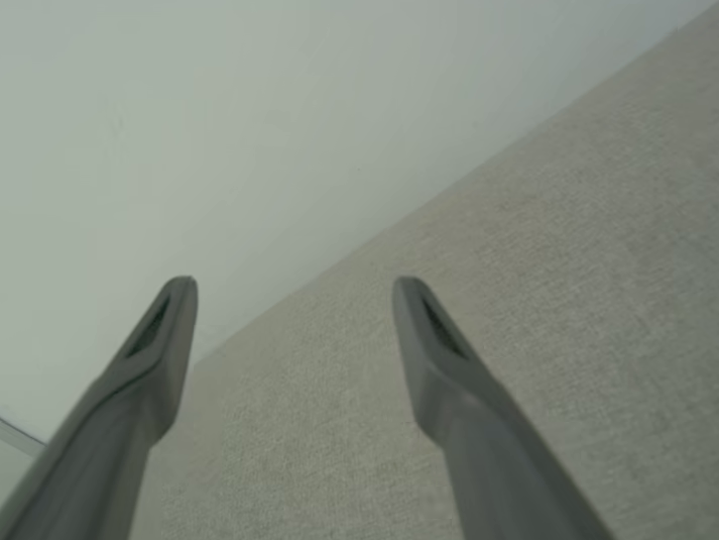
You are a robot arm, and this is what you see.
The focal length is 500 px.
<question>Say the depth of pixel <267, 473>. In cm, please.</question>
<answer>The depth is 31.2 cm.</answer>
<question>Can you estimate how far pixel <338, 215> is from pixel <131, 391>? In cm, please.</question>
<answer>~56.2 cm</answer>
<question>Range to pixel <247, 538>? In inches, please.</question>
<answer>It's roughly 11.2 in from the lens.</answer>
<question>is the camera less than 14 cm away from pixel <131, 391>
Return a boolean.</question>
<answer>true</answer>
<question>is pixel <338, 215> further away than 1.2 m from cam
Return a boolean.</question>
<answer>false</answer>
